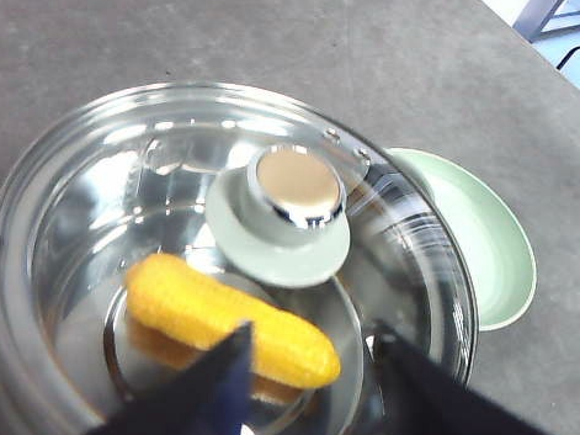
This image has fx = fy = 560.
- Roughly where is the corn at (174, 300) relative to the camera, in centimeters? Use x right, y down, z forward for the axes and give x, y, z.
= (-7.5, 4.0, 30.0)
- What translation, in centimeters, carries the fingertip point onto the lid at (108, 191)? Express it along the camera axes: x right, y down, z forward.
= (-11.2, -4.6, 17.4)
